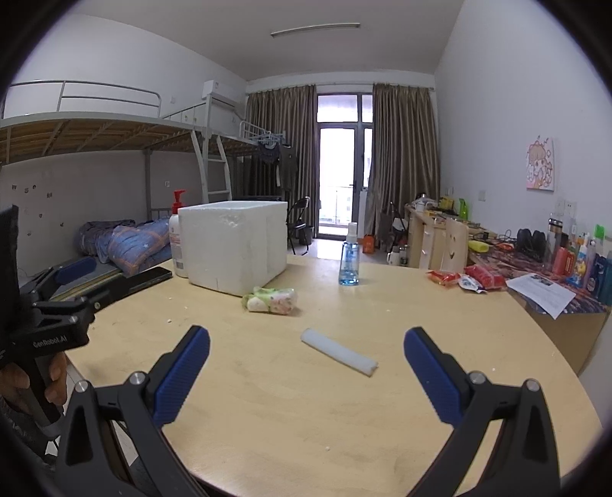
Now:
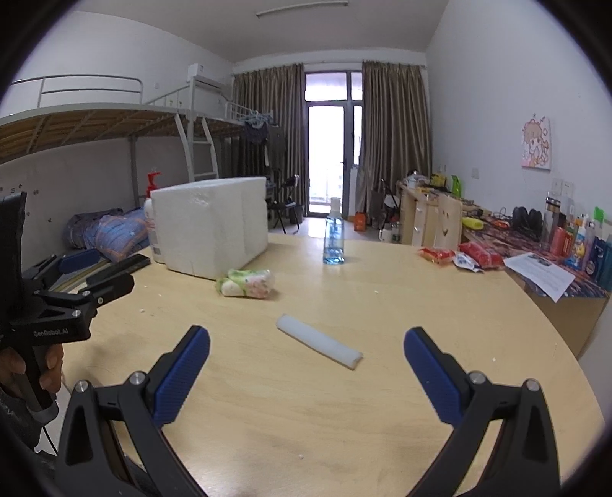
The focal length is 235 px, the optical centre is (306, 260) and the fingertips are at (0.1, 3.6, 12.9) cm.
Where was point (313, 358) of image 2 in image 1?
[334, 366]
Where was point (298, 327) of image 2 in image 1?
[320, 340]
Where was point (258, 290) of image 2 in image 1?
[282, 307]
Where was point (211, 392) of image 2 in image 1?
[243, 395]
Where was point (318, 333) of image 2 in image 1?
[338, 345]
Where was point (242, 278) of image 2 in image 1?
[267, 295]
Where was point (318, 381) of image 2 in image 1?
[339, 386]
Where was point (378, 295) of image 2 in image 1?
[390, 313]
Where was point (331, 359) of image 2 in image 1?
[350, 368]
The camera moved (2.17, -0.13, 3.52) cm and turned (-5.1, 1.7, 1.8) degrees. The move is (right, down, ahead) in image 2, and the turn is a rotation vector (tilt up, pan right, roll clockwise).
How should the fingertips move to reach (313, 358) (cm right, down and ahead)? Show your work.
Match in image 1: (334, 366)
Lens distortion: too large to triangulate
Depth ≈ 22.8 cm
Right of the camera ≈ 0.8 cm
Down from the camera ≈ 10.2 cm
Offset = (right, down, depth) - fingertips = (0.8, 10.2, 22.8) - (0.1, 3.6, 12.9) = (0.7, 6.6, 9.9) cm
Between the fingers? no
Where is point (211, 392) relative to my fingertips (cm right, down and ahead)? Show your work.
Match in image 1: (243, 395)
Lens distortion: too large to triangulate
Depth ≈ 17.9 cm
Right of the camera ≈ -8.8 cm
Down from the camera ≈ 12.3 cm
Offset = (right, down, depth) - fingertips = (-8.8, 12.3, 17.9) - (0.1, 3.6, 12.9) = (-8.9, 8.7, 5.0) cm
Between the fingers? no
